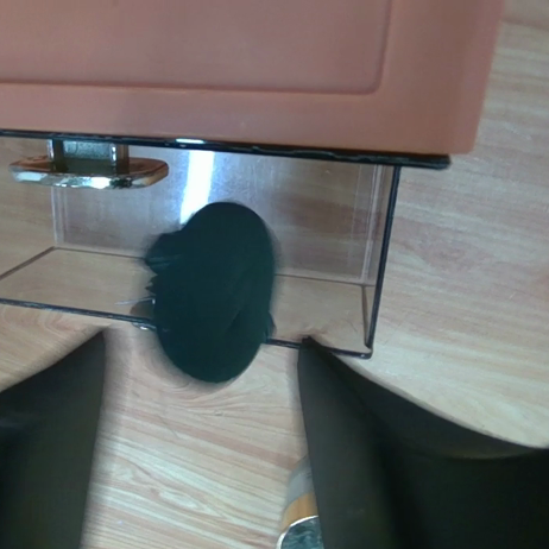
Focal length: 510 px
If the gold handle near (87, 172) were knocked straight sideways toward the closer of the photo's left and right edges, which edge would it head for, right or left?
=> left
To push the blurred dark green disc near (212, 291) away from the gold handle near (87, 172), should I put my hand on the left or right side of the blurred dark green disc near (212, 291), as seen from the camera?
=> left
